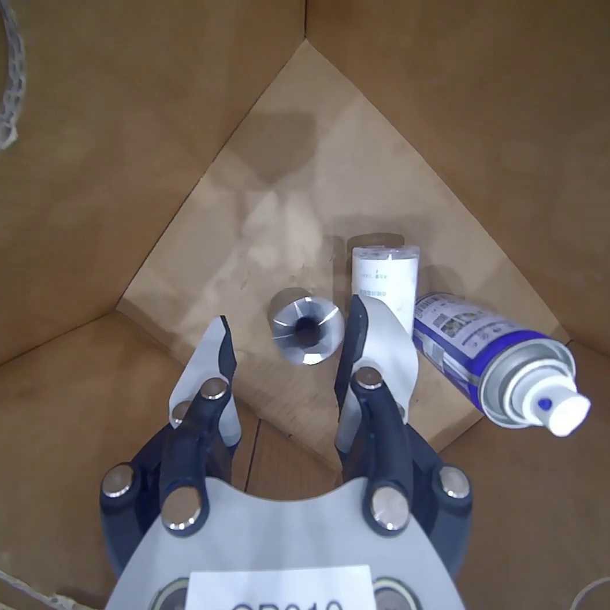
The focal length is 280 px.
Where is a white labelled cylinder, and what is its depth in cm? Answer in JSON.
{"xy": [386, 271], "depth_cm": 16.3}
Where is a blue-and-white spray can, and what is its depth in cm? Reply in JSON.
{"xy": [476, 341], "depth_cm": 14.1}
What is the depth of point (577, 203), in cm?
10.7
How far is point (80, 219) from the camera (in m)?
0.108
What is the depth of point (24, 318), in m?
0.118
